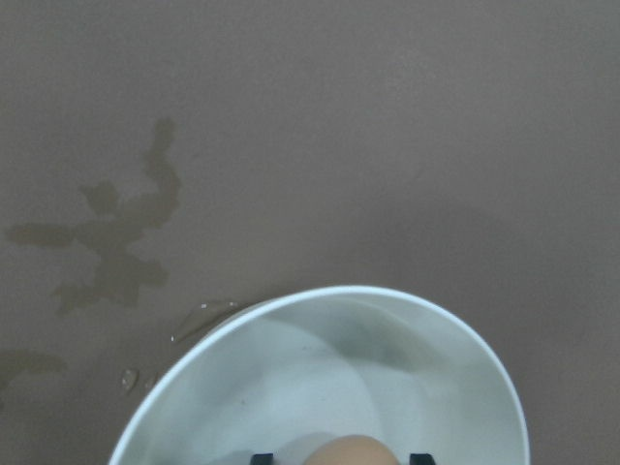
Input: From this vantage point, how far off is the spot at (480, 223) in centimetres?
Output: 18
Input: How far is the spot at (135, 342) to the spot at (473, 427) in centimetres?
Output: 13
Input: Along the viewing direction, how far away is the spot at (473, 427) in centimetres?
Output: 17
